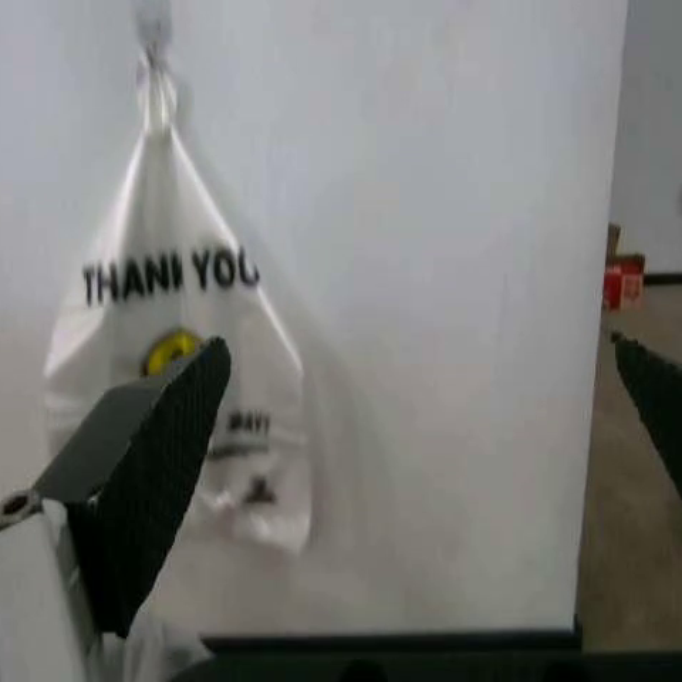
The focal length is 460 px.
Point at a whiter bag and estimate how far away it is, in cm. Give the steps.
Pixel: (166, 280)
Edges: (60, 311), (266, 297)
Apparent span = √((266 - 60)² + (311 - 297)²) = 206 px
True span ≈ 23.9 cm
Distance = focal length · true span / apparent span = 460 · 23.9 / 206 = 53.4 cm
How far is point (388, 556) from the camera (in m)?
0.623
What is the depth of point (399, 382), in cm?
57.5
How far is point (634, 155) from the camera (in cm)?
249.5
